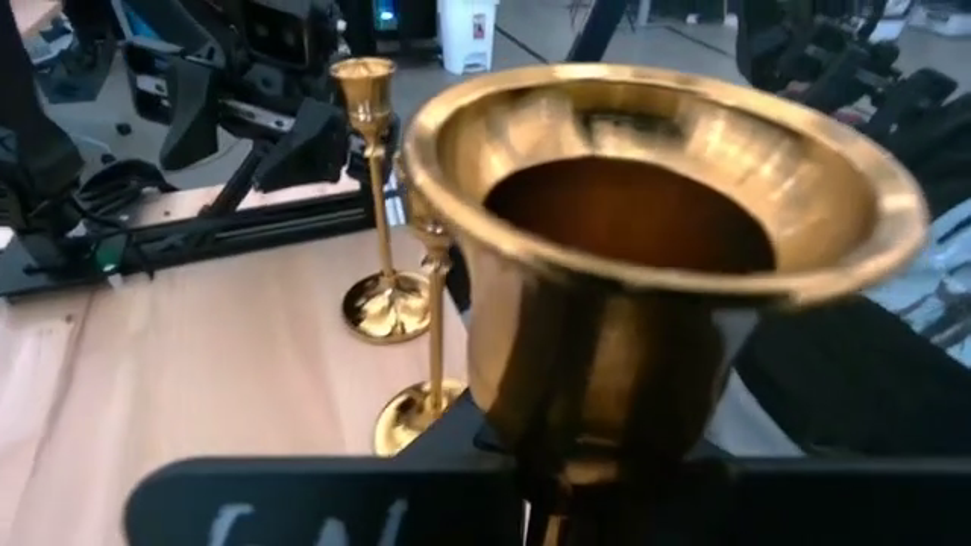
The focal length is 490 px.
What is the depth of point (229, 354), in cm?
30.3
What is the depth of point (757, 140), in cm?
8.3
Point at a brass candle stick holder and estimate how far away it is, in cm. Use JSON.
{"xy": [386, 301], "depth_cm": 32.8}
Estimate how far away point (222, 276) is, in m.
0.358
